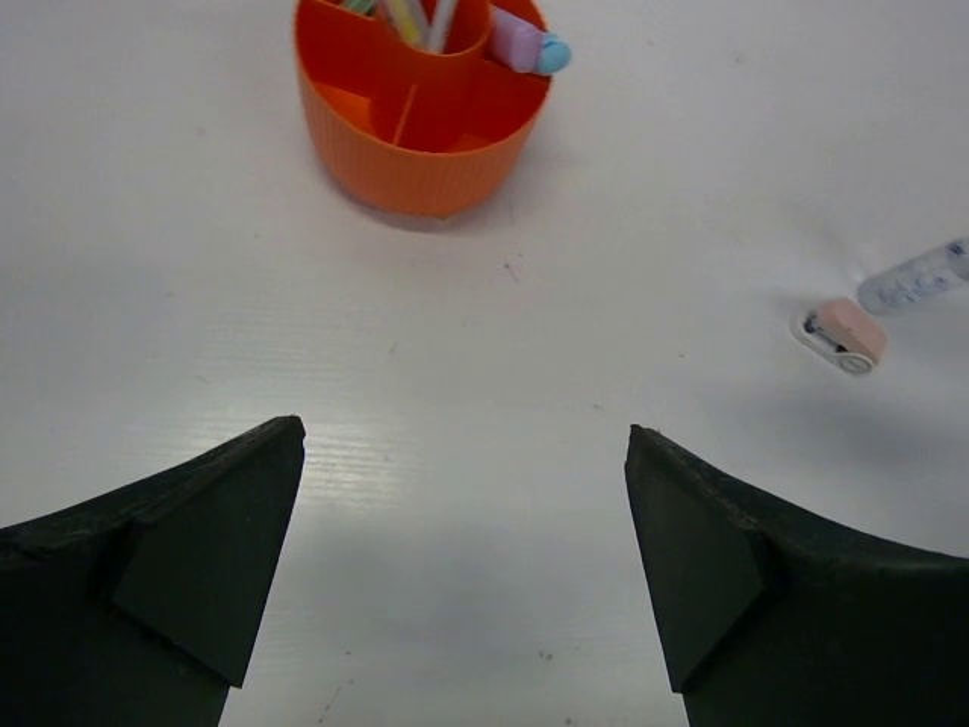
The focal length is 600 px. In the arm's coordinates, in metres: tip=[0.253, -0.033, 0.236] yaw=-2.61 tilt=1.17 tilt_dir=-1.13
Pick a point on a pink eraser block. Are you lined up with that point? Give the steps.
Pink eraser block: at (842, 317)
Where the gripper would land if lowered vertically: (392, 493)
Offset right in the picture ≈ 0.308 m
Offset up in the picture ≈ 0.127 m
Picture right, in the arm's axes = (cos(yaw), sin(yaw)) = (cos(-2.61), sin(-2.61)) = (-0.862, -0.507)
Picture up, in the arm's axes = (-sin(yaw), cos(yaw)) = (0.507, -0.862)
Move = offset right × picture right + offset up × picture up = 0.308 × (-0.862, -0.507) + 0.127 × (0.507, -0.862) = (-0.201, -0.266) m
Goal = tip + move = (0.253, -0.033) + (-0.201, -0.266) = (0.052, -0.299) m
Length of the move = √((-0.201)² + (-0.266)²) = 0.333 m
Lined up (within 0.02 m)? 0.333 ≥ 0.02, so no
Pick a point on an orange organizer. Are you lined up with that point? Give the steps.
Orange organizer: at (421, 132)
Where the gripper would land if lowered vertically: (392, 493)
Offset right in the picture ≈ 0.002 m
Offset up in the picture ≈ 0.215 m
Picture right, in the arm's axes = (cos(yaw), sin(yaw)) = (cos(-2.61), sin(-2.61)) = (-0.862, -0.507)
Picture up, in the arm's axes = (-sin(yaw), cos(yaw)) = (0.507, -0.862)
Move = offset right × picture right + offset up × picture up = 0.002 × (-0.862, -0.507) + 0.215 × (0.507, -0.862) = (0.107, -0.186) m
Goal = tip + move = (0.253, -0.033) + (0.107, -0.186) = (0.360, -0.219) m
Length of the move = √(0.107² + (-0.186)²) = 0.215 m
Lined up (within 0.02 m)? 0.215 ≥ 0.02, so no
